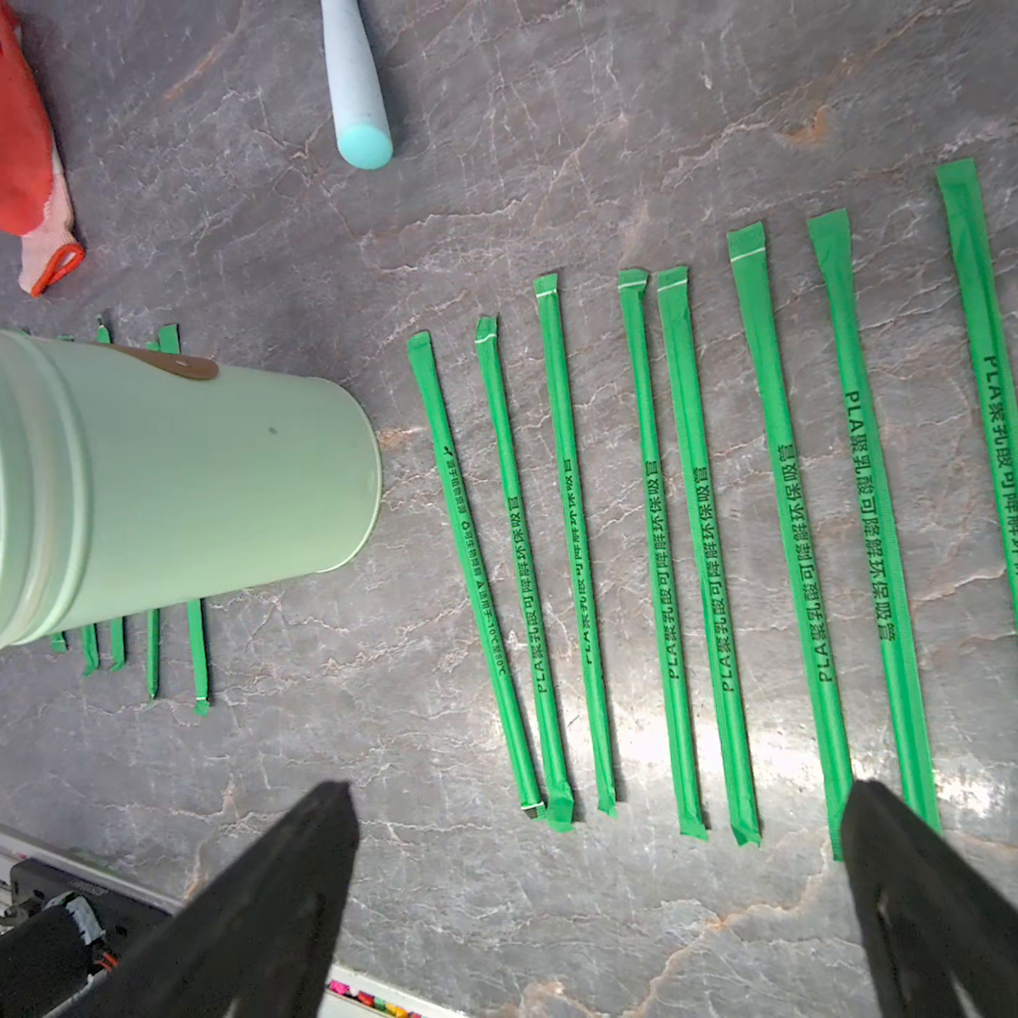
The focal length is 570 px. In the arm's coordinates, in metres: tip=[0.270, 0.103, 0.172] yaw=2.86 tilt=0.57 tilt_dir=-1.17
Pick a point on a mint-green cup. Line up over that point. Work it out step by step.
Mint-green cup: at (127, 489)
Where the gripper would land: (736, 613)
Gap right in the picture ≈ -0.194 m
Gap up in the picture ≈ 0.047 m
Picture right, in the arm's axes = (cos(yaw), sin(yaw)) = (cos(2.86), sin(2.86)) = (-0.961, 0.278)
Picture up, in the arm's axes = (-sin(yaw), cos(yaw)) = (-0.278, -0.961)
Move = gap right × picture right + gap up × picture up = -0.194 × (-0.961, 0.278) + 0.047 × (-0.278, -0.961) = (0.173, -0.099) m
New position = tip + move = (0.270, 0.103) + (0.173, -0.099) = (0.443, 0.004) m
Distance to move = √(0.173² + (-0.099)²) = 0.199 m
Lined up before the move (within 0.02 m)? 0.199 ≥ 0.02, so no
